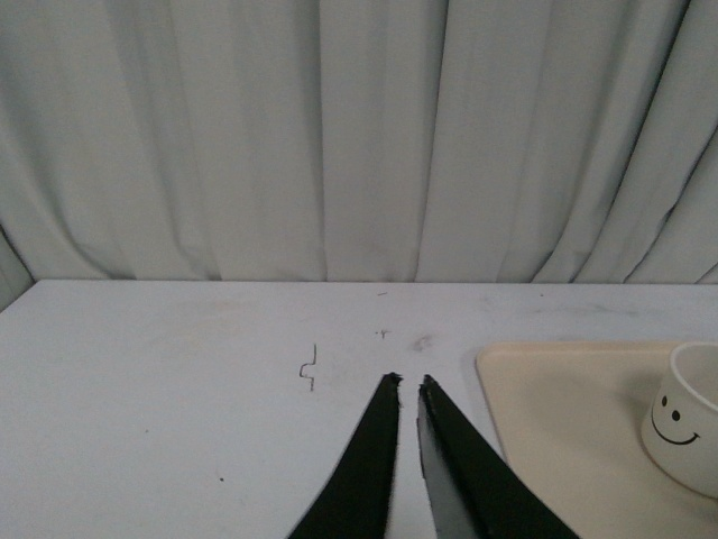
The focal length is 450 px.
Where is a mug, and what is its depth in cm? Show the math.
Pixel: (687, 419)
Edges: (679, 345), (679, 483)
Apparent size = 483 − 345 = 138 px
Physical size ≈ 10.7 cm
Depth = focal length × physical size ÷ apparent size = 450 × 10.7 ÷ 138 = 34.9 cm
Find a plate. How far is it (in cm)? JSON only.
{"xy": [561, 405], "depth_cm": 42.7}
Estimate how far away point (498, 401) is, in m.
0.429
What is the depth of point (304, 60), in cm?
43.7
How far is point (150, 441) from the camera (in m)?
0.388
